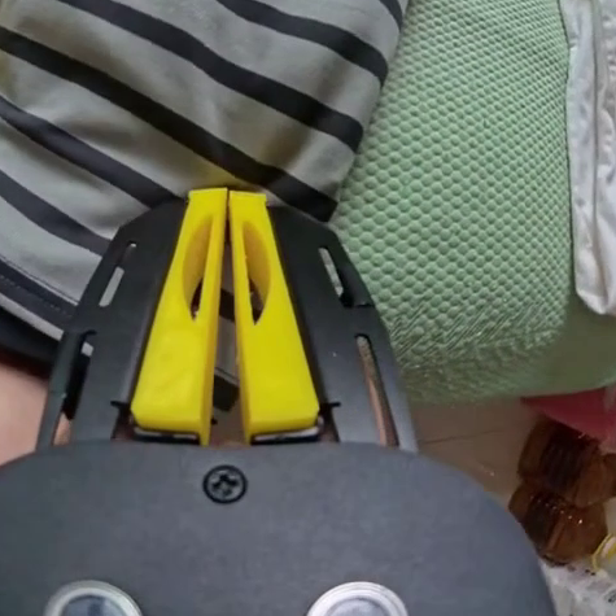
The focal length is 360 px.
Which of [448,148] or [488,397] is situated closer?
[448,148]

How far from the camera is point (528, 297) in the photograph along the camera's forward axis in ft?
0.699

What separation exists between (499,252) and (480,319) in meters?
0.039

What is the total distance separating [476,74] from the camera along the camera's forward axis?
0.587 ft

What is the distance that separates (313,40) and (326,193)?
0.221 ft

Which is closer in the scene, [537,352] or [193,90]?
[193,90]

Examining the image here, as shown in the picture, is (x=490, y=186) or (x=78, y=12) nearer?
(x=78, y=12)

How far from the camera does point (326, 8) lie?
0.125m

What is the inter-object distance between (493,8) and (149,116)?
0.829ft

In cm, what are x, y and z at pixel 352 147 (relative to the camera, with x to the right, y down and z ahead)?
(2.1, -6.9, 14.8)

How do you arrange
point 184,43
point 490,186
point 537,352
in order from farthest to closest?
point 537,352
point 490,186
point 184,43

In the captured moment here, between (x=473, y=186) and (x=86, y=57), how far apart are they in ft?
0.656

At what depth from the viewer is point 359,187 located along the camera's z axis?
0.529 feet

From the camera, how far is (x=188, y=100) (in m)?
0.118

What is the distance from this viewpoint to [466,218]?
0.593ft

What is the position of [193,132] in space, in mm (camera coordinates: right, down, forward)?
(-44, -67, 123)

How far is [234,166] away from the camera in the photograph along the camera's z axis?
0.436 ft

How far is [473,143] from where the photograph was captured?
0.178 meters

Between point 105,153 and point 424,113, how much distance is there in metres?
0.160

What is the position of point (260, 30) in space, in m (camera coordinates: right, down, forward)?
(-0.017, -0.115, 0.120)

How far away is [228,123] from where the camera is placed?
4.95 inches

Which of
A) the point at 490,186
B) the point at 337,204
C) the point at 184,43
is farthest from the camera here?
the point at 490,186
